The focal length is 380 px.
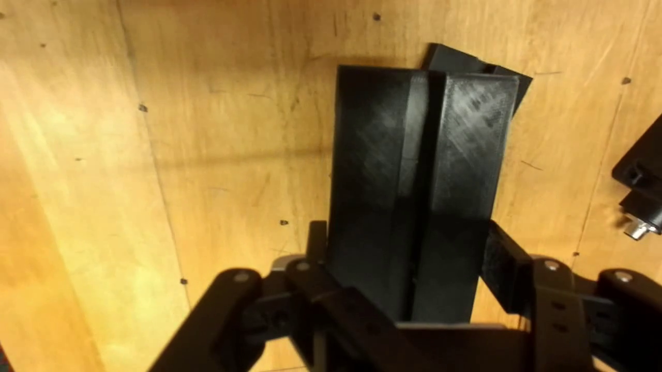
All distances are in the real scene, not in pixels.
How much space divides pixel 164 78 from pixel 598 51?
0.865 ft

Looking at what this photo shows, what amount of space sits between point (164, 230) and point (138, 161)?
51 millimetres

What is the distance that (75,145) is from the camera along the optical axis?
0.231m

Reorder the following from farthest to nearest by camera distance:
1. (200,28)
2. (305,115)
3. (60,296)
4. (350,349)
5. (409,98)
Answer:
1. (60,296)
2. (305,115)
3. (200,28)
4. (409,98)
5. (350,349)

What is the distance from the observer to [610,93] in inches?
9.76

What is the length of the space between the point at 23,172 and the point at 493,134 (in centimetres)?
26.8

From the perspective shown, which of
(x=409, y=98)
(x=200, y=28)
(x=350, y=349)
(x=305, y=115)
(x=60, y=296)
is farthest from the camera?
(x=60, y=296)

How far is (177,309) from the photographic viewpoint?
290 millimetres

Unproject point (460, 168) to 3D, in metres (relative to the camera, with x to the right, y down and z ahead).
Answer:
(0.049, -0.007, 0.144)

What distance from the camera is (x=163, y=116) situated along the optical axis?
0.228 m

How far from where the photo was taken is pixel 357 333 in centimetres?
8.5

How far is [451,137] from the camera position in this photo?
140 millimetres

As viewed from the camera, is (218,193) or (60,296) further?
(60,296)

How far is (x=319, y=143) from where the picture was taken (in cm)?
24.5

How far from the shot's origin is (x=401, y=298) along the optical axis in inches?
6.44

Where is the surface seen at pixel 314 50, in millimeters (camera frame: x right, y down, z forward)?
(-10, -80, 221)

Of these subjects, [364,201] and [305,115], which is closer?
[364,201]

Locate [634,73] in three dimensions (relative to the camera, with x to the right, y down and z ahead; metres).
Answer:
(0.194, -0.074, 0.244)

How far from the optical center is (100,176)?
24.0 centimetres

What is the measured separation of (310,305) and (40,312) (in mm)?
280

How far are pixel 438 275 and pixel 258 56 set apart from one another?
155mm

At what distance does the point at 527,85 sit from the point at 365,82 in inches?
5.72

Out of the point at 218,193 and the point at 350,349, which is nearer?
the point at 350,349
